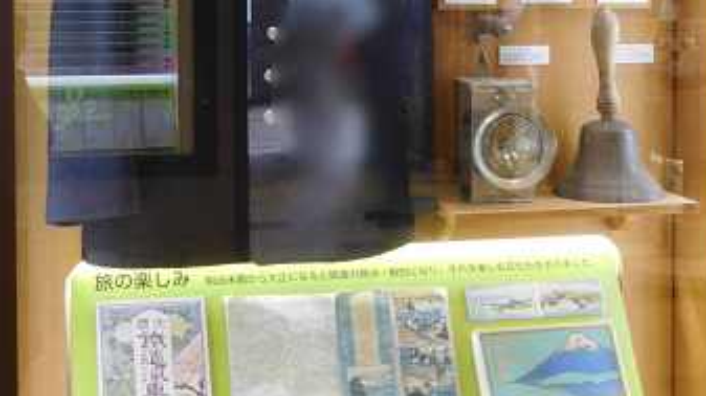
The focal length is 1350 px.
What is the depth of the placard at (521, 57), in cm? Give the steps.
Edge pixels: (498, 56), (550, 56)
True size ≈ 7.0 cm
Apparent size = 550 - 498 = 52 px
Distance from the camera = focal length * true size / apparent size = 1350 * 7.0 / 52 = 181.7 cm
